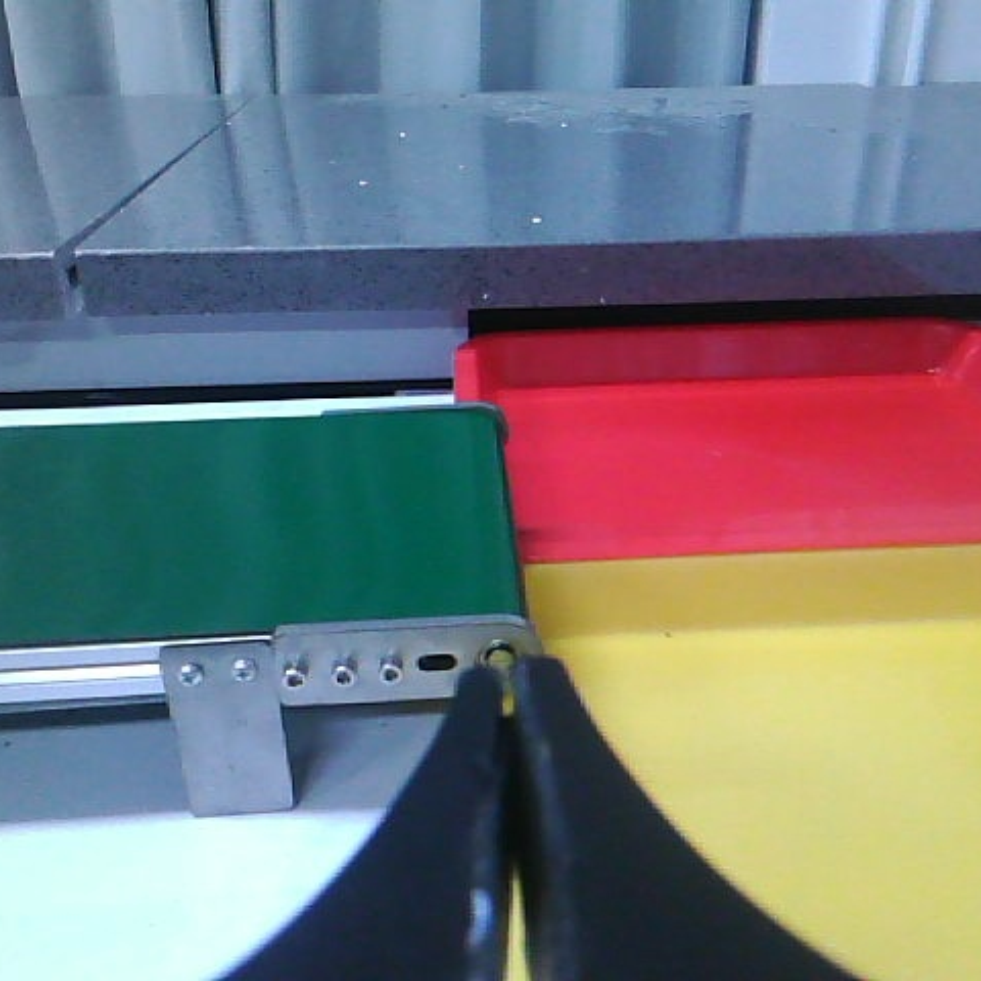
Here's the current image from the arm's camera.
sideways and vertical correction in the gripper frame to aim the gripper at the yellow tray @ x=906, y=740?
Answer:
Right 0.135 metres; down 0.141 metres.
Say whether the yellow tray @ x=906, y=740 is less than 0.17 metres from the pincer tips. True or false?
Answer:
False.
